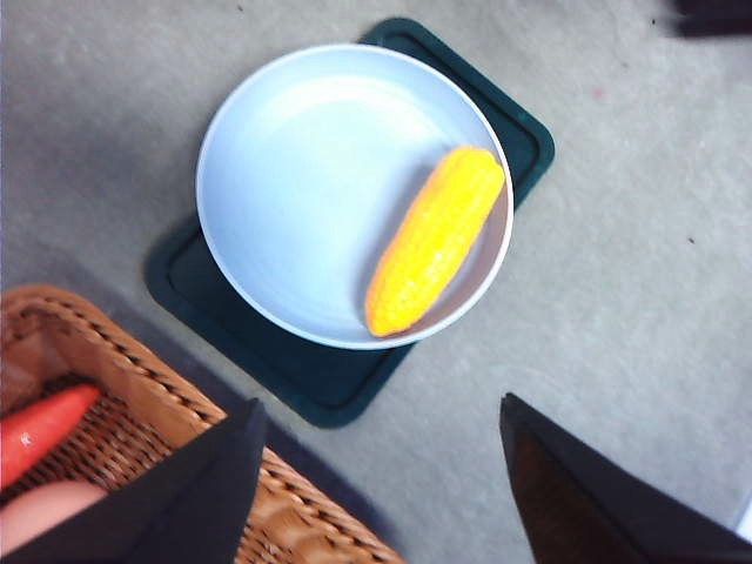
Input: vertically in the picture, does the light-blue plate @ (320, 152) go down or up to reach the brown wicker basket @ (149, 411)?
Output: Down.
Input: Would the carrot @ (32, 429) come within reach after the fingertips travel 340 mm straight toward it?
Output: Yes.
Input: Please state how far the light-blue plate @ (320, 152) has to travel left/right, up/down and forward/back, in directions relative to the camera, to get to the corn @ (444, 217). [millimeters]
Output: Right by 83 mm; down by 51 mm; back by 40 mm.
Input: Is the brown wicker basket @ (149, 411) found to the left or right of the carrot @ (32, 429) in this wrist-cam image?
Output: Right.
